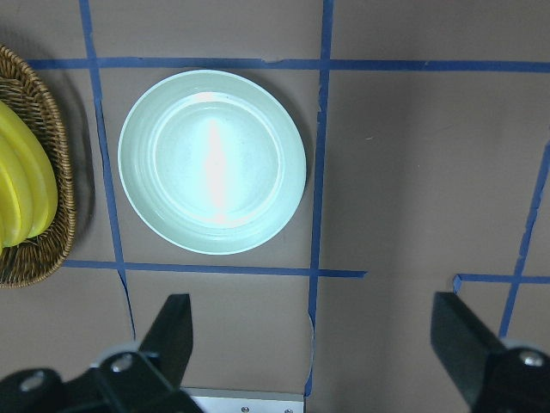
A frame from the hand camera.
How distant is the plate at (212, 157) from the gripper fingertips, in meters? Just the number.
0.300
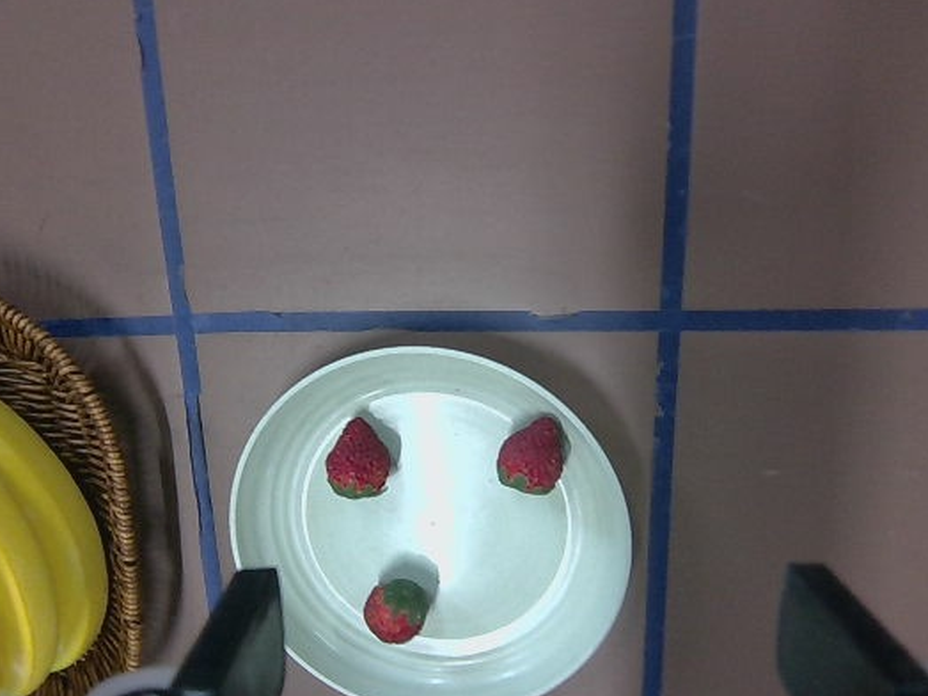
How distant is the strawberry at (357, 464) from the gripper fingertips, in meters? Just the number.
0.237
